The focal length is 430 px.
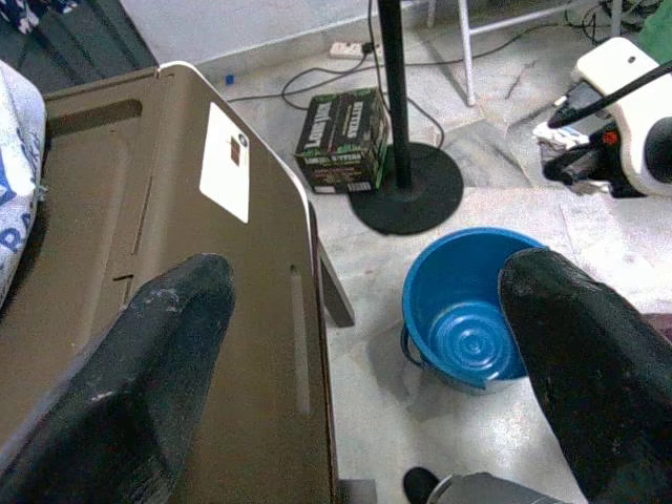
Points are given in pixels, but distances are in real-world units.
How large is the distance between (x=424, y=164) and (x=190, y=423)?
1057 mm

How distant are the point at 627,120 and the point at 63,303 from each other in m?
0.36

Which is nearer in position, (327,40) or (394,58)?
(394,58)

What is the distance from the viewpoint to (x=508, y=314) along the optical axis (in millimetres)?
100

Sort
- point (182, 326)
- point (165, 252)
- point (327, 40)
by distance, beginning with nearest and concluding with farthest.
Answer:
point (182, 326) < point (165, 252) < point (327, 40)

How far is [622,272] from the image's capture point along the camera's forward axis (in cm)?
87.9

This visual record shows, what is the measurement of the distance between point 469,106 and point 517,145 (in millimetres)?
180

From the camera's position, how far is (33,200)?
26.5 centimetres

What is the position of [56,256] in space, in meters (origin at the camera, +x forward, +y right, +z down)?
(0.263, -0.175, 0.002)

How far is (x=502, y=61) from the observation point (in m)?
1.22

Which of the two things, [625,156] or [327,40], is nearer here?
[625,156]

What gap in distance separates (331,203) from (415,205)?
0.702 feet

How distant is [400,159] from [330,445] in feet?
2.42

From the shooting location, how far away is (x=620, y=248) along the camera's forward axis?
903 mm

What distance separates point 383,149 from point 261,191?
2.480ft

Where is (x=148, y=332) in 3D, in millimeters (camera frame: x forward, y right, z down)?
(64, -29, 12)

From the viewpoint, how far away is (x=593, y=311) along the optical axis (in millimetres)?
70

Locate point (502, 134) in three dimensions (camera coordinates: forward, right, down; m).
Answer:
(1.094, 0.426, -0.305)

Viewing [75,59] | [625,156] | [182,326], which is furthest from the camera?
[75,59]

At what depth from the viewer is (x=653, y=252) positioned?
2.911 ft

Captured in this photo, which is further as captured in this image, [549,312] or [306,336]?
[306,336]

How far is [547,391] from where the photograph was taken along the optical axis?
82mm

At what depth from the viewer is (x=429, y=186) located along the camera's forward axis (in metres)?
1.04
